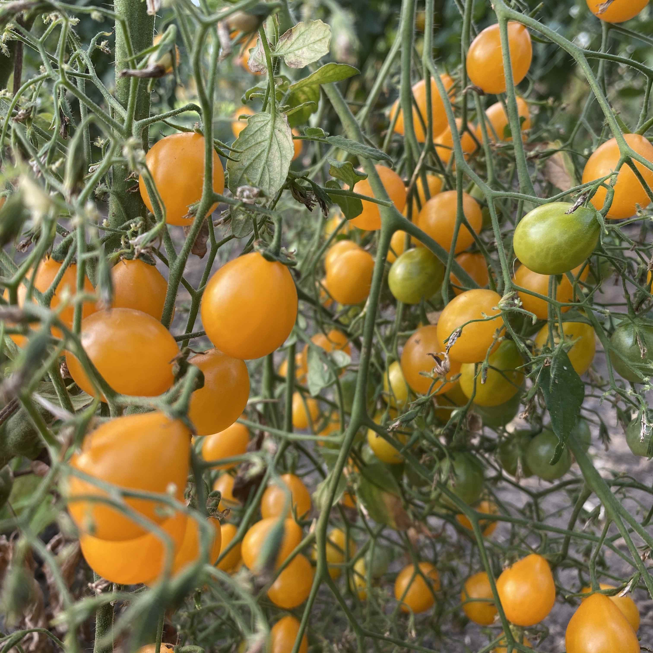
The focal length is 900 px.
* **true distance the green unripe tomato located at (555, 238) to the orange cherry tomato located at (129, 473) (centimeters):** 15.4
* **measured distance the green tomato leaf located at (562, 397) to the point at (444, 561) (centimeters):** 21.6
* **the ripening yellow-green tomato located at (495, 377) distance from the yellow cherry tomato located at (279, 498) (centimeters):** 11.2
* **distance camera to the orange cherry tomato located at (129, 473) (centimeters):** 21.6
